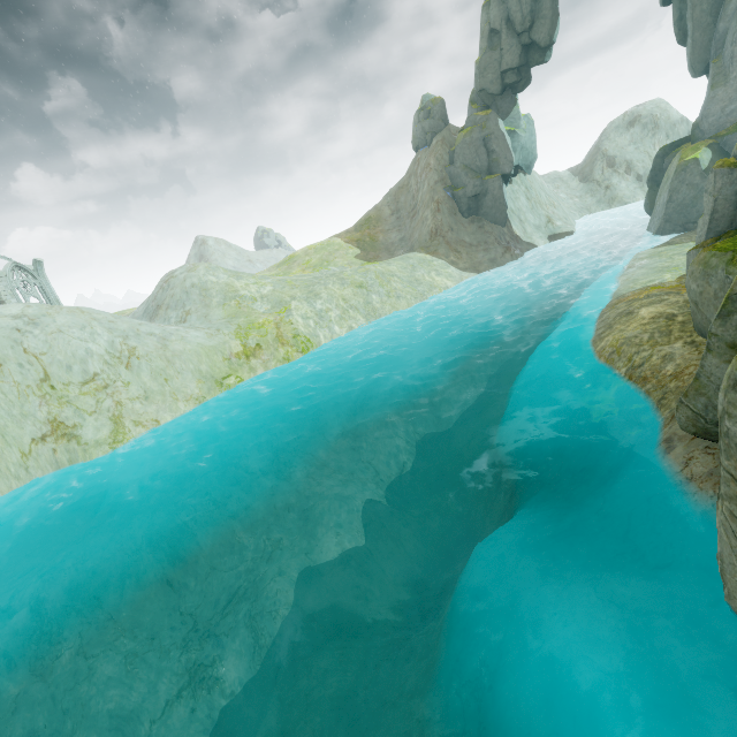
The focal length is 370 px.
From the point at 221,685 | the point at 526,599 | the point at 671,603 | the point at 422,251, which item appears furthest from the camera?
the point at 422,251

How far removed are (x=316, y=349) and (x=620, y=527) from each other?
69.1ft

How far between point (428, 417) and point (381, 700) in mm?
15171

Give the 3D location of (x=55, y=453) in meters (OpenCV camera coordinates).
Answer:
(-15.68, 4.25, 18.48)

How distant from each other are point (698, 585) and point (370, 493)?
47.7 ft

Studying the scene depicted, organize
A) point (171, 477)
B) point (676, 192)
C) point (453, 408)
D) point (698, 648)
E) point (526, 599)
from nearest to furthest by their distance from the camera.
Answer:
point (698, 648), point (526, 599), point (171, 477), point (453, 408), point (676, 192)

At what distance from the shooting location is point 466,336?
2938 cm

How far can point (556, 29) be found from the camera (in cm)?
3488

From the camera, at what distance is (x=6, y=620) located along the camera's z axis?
1378 centimetres

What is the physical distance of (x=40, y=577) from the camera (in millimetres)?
14852

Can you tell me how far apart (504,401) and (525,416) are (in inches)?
212

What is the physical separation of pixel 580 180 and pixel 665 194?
36132 millimetres

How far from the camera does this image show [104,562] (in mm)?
15375

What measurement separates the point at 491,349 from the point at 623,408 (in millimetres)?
18305

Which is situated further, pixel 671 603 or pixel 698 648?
pixel 671 603

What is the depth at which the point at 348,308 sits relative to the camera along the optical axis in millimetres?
29688

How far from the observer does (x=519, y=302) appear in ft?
113

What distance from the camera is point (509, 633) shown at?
817 centimetres

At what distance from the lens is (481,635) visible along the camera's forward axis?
29.1 ft

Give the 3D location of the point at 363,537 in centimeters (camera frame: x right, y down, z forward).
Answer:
(-25, 802, 1752)

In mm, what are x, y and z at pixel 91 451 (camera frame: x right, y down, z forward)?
(-14021, 4227, 18656)

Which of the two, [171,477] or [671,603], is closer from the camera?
[671,603]

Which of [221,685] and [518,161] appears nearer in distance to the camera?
[221,685]
